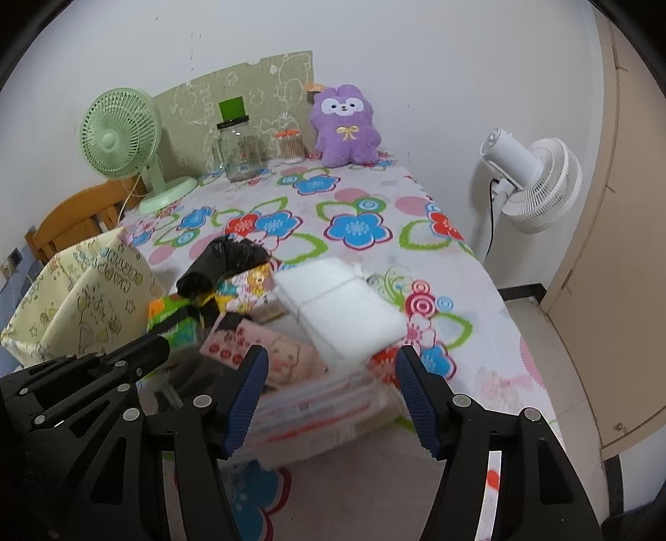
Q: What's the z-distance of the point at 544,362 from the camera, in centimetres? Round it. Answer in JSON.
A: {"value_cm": 81}
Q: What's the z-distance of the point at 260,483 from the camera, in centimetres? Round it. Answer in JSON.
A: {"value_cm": 12}
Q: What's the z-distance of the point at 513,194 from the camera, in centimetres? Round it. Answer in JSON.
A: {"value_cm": 52}
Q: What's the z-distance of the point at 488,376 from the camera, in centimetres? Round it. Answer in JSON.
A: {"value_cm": 16}
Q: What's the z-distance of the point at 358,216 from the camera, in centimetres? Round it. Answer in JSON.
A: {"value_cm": 33}
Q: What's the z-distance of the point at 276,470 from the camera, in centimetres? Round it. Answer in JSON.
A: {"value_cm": 13}
